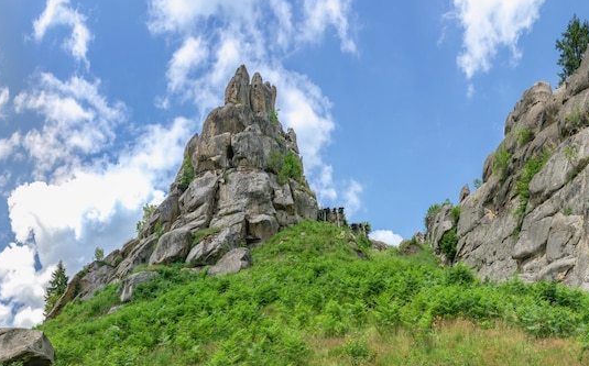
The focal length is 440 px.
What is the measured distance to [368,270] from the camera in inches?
876

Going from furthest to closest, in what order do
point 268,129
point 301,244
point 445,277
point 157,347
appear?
1. point 268,129
2. point 301,244
3. point 445,277
4. point 157,347

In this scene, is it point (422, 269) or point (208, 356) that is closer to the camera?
point (208, 356)

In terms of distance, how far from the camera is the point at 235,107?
178 ft

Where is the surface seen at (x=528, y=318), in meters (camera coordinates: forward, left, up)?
(12.66, -6.60, -3.83)

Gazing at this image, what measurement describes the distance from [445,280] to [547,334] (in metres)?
6.63

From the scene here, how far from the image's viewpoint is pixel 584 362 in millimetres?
10190

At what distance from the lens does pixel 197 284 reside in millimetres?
27463

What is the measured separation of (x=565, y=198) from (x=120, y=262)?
42.0m

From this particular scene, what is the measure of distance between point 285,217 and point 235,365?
33308mm

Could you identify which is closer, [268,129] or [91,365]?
[91,365]

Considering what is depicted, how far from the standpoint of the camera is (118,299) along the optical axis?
3168 centimetres

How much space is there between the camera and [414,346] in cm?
1182

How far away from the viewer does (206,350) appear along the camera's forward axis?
14.6 meters

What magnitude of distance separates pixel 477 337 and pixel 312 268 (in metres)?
13.2

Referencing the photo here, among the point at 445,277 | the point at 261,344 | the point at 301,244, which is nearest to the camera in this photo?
the point at 261,344

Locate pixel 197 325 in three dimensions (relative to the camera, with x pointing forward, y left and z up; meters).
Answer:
(16.76, 3.72, -5.49)

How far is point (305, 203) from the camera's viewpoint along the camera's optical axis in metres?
50.0

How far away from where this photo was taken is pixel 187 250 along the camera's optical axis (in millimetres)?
38064

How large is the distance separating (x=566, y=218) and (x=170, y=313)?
22772 millimetres

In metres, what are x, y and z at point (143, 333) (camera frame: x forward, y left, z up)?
(17.72, 6.15, -6.14)

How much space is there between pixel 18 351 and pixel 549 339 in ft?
52.6

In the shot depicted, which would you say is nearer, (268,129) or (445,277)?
(445,277)
